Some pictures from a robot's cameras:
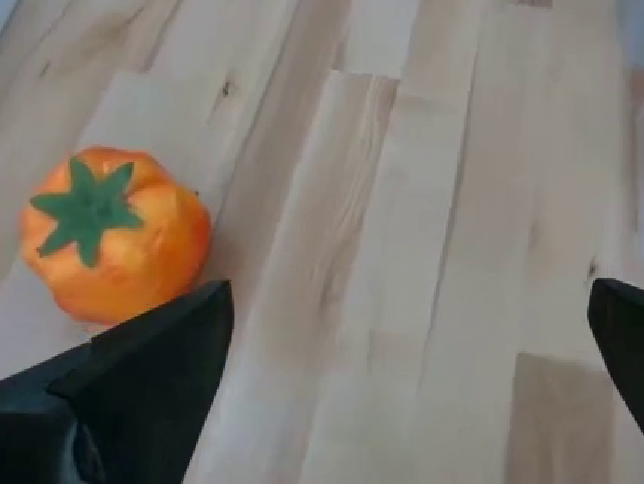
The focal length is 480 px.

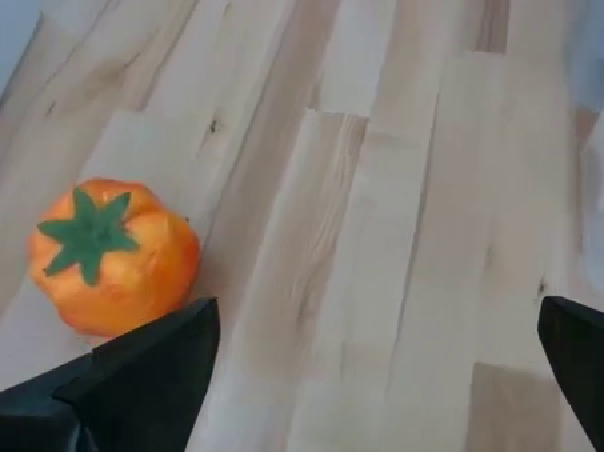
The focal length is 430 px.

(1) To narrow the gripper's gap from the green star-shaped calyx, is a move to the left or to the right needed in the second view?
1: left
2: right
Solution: 1
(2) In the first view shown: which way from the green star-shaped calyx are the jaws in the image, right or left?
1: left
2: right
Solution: 2
